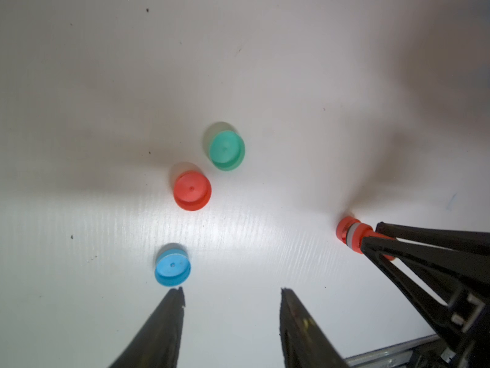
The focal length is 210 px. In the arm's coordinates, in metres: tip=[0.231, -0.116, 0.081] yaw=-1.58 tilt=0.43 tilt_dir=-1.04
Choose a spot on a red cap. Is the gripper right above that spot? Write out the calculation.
Red cap: pixel (192, 188)
Spot straight below the gripper: (197, 229)
Gap right in the picture ≈ -0.003 m
Gap up in the picture ≈ 0.032 m
Picture right, in the arm's axes = (cos(yaw), sin(yaw)) = (cos(-1.58), sin(-1.58)) = (-0.009, -1.000)
Picture up, in the arm's axes = (-sin(yaw), cos(yaw)) = (1.000, -0.009)
Move = gap right × picture right + gap up × picture up = -0.003 × (-0.009, -1.000) + 0.032 × (1.000, -0.009) = (0.032, 0.003) m
New position = tip + move = (0.231, -0.116) + (0.032, 0.003) = (0.263, -0.113) m
Length of the move = √(0.032² + 0.003²) = 0.032 m
Lined up (within 0.02 m)? 0.032 ≥ 0.02, so no
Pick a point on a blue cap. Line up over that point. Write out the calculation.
Blue cap: pixel (174, 267)
Spot straight below the gripper: (197, 229)
Gap right in the picture ≈ -0.020 m
Gap up in the picture ≈ -0.026 m
Picture right, in the arm's axes = (cos(yaw), sin(yaw)) = (cos(-1.58), sin(-1.58)) = (-0.009, -1.000)
Picture up, in the arm's axes = (-sin(yaw), cos(yaw)) = (1.000, -0.009)
Move = gap right × picture right + gap up × picture up = -0.020 × (-0.009, -1.000) + (-0.026) × (1.000, -0.009) = (-0.026, 0.020) m
New position = tip + move = (0.231, -0.116) + (-0.026, 0.020) = (0.205, -0.096) m
Length of the move = √((-0.026)² + 0.020²) = 0.033 m
Lined up before the move (within 0.02 m)? 0.033 ≥ 0.02, so no
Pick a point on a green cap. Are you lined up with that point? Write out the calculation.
Green cap: pixel (227, 146)
Spot straight below the gripper: (197, 229)
Gap right in the picture ≈ 0.023 m
Gap up in the picture ≈ 0.059 m
Picture right, in the arm's axes = (cos(yaw), sin(yaw)) = (cos(-1.58), sin(-1.58)) = (-0.009, -1.000)
Picture up, in the arm's axes = (-sin(yaw), cos(yaw)) = (1.000, -0.009)
Move = gap right × picture right + gap up × picture up = 0.023 × (-0.009, -1.000) + 0.059 × (1.000, -0.009) = (0.059, -0.024) m
New position = tip + move = (0.231, -0.116) + (0.059, -0.024) = (0.290, -0.140) m
Length of the move = √(0.059² + (-0.024)²) = 0.064 m
Lined up (within 0.02 m)? 0.064 ≥ 0.02, so no
